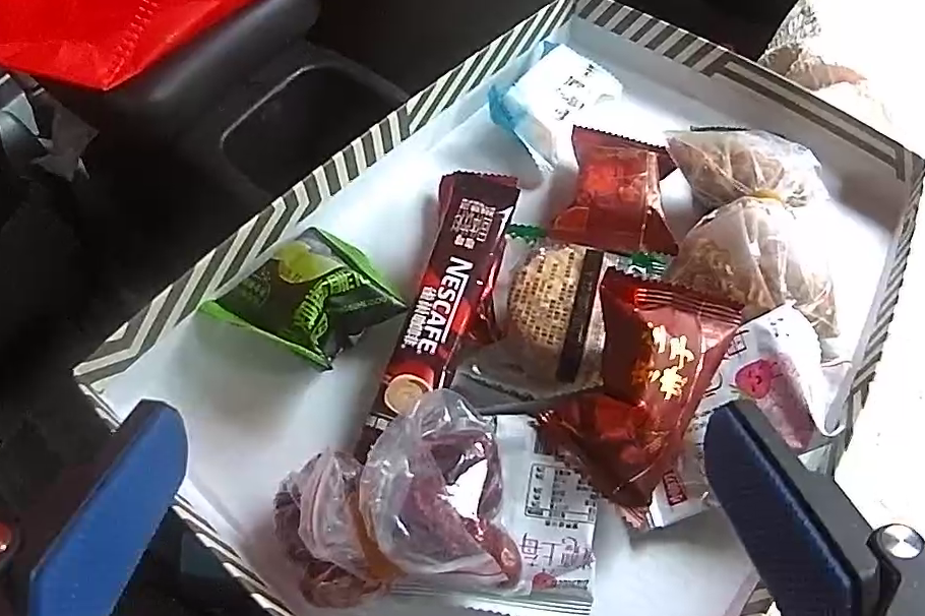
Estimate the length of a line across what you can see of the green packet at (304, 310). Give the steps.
Actual size: about 4.7 cm
Endpoints: (263, 258), (339, 354)
Size in pixels = sqrt((339 - 263)^2 + (354 - 258)^2) = 122 px
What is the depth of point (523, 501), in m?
0.180
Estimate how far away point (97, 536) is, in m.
0.070
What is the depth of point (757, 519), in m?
0.082
